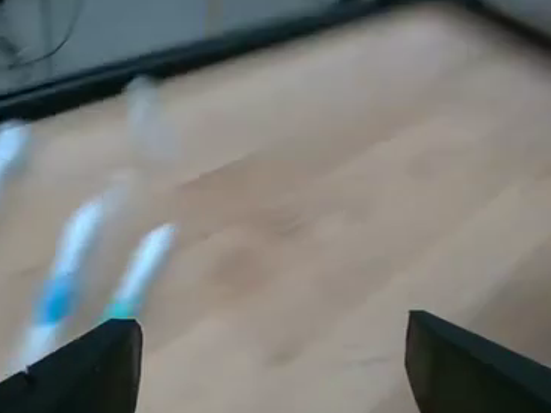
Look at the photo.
the loose sticks seen at (68,268) left/right of gripper = Left
forward gripper travel left to the loose sticks seen at (68,268) = 166 mm
